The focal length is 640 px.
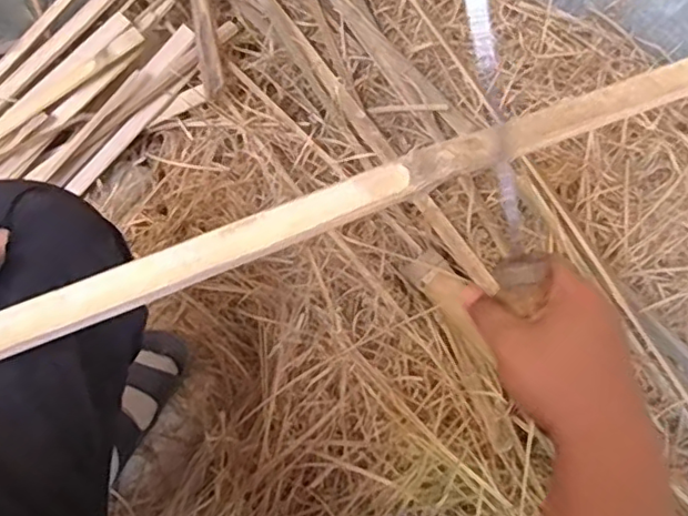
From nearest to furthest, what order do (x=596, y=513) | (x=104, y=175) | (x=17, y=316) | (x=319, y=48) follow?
(x=596, y=513)
(x=17, y=316)
(x=104, y=175)
(x=319, y=48)

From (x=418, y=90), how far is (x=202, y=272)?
53.6 centimetres

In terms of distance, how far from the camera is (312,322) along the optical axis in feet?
2.41

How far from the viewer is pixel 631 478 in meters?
0.33

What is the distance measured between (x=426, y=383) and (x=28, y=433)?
0.44 metres

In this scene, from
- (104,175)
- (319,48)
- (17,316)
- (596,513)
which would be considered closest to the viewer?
(596,513)

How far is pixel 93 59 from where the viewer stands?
797 millimetres

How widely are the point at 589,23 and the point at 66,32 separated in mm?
678

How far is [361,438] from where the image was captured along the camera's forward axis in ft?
2.31

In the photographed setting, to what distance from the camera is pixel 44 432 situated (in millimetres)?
408

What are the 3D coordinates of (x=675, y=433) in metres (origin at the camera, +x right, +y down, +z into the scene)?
(0.364, 0.190, 0.741)

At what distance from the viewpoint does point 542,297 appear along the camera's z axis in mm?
393

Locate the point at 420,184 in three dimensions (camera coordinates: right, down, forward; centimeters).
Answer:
(4.8, -4.8, 40.4)

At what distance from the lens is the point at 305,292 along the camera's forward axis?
0.74 m

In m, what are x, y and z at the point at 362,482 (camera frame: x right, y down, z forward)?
(0.018, 0.235, 0.701)

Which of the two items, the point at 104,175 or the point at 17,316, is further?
the point at 104,175

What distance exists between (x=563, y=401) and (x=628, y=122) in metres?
0.50

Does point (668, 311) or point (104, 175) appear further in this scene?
point (104, 175)

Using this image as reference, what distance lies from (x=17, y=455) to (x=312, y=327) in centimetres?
37.4

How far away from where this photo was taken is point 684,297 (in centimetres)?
73.4

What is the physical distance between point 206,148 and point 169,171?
0.192 ft

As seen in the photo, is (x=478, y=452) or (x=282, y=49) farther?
(x=282, y=49)

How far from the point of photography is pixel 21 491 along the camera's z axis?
399mm
